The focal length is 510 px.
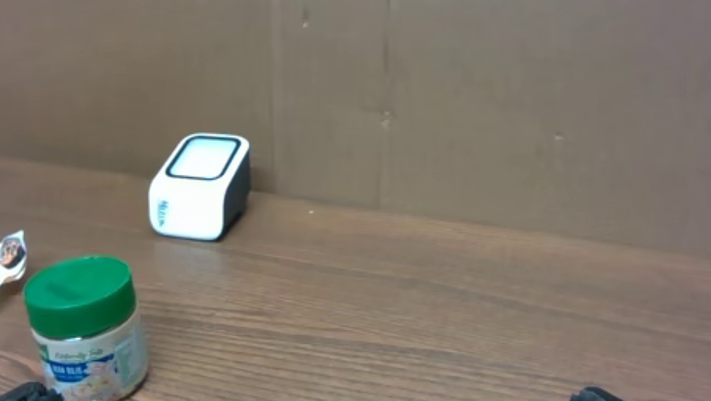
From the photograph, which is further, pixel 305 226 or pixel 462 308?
pixel 305 226

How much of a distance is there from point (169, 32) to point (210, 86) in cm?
8.8

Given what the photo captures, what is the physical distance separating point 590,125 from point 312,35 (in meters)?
0.324

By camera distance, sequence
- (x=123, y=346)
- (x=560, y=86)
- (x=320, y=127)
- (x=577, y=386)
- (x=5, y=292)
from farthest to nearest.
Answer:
1. (x=320, y=127)
2. (x=560, y=86)
3. (x=5, y=292)
4. (x=577, y=386)
5. (x=123, y=346)

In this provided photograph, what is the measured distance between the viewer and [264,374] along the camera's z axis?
366mm

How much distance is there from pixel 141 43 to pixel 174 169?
0.769 feet

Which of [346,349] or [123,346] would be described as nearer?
[123,346]

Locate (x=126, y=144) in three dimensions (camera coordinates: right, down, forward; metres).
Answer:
(-0.351, -0.086, 0.767)

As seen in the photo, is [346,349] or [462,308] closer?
[346,349]

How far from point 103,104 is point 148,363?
1.711 ft

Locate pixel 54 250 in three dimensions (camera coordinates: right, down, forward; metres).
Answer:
(-0.326, 0.054, 0.530)

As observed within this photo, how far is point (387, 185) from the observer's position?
650mm

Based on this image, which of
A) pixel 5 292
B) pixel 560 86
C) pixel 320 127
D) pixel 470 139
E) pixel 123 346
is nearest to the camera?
pixel 123 346

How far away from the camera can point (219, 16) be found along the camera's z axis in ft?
2.098

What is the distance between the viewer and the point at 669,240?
573 mm

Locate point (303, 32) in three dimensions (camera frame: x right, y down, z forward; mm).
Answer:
(-63, -199, 613)

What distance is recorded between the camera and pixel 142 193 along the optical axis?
2.264ft

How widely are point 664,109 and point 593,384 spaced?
0.306 meters

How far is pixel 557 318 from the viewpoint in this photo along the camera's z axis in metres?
0.449

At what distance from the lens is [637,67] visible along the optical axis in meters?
0.525

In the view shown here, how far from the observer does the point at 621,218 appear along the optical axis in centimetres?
58.0

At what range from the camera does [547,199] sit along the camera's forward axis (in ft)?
1.956

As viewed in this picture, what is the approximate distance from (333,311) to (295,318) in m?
0.034
